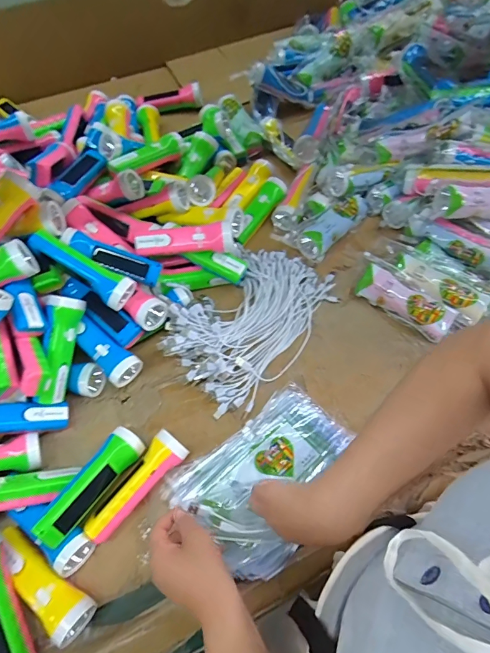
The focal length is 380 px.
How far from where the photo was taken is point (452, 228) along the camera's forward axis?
0.658 metres

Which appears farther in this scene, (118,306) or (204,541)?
(118,306)

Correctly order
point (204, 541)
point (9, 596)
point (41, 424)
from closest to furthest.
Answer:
point (204, 541) < point (9, 596) < point (41, 424)

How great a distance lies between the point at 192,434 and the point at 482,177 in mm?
662

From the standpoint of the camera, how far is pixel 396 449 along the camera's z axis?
382 millimetres

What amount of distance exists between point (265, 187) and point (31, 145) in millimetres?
504

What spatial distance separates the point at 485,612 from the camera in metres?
0.176

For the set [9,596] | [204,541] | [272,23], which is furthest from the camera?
[272,23]

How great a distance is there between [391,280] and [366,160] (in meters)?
0.299

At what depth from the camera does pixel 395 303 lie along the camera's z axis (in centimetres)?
65.6

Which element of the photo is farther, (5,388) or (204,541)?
(5,388)

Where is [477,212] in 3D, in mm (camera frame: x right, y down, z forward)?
(390, -191, 640)

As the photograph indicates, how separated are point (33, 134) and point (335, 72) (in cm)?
73.1

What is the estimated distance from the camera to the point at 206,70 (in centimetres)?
120.2

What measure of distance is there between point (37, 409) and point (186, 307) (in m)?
0.270

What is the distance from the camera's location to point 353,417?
1.953 feet

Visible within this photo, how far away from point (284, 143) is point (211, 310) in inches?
17.75

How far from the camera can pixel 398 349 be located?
64.8 cm

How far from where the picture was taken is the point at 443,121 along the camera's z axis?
0.698 m

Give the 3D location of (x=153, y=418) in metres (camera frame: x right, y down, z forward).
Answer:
(-0.145, 0.146, 0.604)

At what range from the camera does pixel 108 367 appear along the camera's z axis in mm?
596

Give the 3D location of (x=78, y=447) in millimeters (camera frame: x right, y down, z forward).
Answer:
(-259, 188, 594)

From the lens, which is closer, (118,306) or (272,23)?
(118,306)
